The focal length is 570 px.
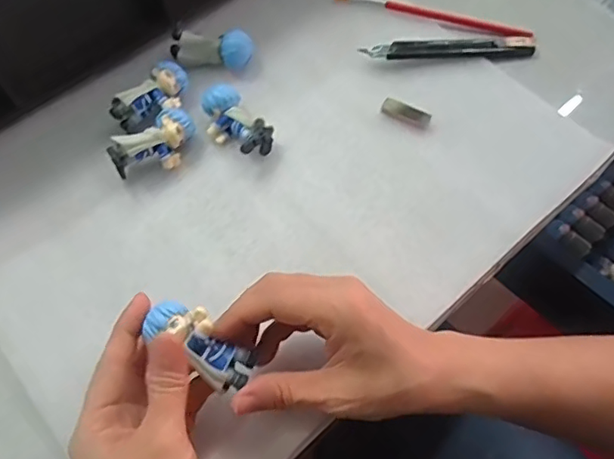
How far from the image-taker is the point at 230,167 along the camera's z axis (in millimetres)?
414

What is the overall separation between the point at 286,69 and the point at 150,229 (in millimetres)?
169

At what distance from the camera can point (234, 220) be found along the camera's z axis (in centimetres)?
39.5

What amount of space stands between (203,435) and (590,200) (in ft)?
1.876

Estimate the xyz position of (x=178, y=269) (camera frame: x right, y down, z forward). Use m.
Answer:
(-0.084, 0.027, 0.376)

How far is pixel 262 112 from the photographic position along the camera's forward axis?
44.2cm

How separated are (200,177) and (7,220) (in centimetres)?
13.4

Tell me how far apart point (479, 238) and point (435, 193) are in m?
0.045

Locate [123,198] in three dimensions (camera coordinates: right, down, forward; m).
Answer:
(-0.129, -0.022, 0.401)

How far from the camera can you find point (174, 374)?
27.1cm

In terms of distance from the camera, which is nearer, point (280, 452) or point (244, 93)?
point (280, 452)

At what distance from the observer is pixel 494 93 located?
44.0 centimetres

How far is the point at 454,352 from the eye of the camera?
30.9cm

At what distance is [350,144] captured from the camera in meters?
0.425

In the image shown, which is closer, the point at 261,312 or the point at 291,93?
the point at 261,312

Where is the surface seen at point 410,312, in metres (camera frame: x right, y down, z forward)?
(0.066, 0.053, 0.363)

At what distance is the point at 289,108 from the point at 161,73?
9.8 cm

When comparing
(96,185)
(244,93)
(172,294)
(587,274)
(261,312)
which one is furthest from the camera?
(587,274)

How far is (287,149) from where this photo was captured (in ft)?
1.390

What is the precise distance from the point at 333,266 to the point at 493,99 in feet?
0.610

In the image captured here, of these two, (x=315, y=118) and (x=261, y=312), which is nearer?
(x=261, y=312)

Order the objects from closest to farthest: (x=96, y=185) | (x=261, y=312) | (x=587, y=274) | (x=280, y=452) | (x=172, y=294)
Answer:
(x=261, y=312) < (x=280, y=452) < (x=172, y=294) < (x=96, y=185) < (x=587, y=274)

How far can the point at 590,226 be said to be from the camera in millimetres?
674
